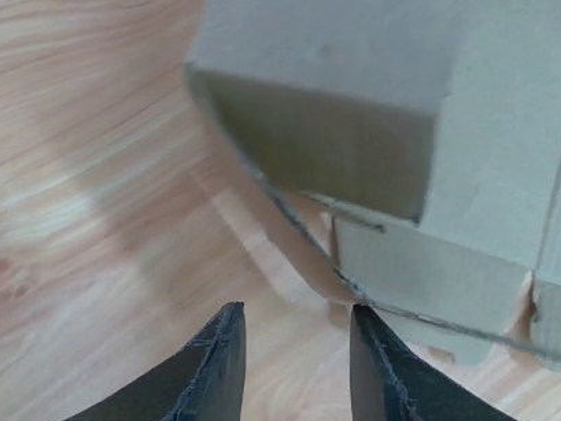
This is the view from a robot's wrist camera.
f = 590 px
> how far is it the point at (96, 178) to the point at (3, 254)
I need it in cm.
about 4.2 cm
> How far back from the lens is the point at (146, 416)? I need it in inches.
about 3.1 in
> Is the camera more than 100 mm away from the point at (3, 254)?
yes
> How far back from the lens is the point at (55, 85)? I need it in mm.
about 220 mm
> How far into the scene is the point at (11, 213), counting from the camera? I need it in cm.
about 21.3 cm
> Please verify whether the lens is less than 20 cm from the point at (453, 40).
yes
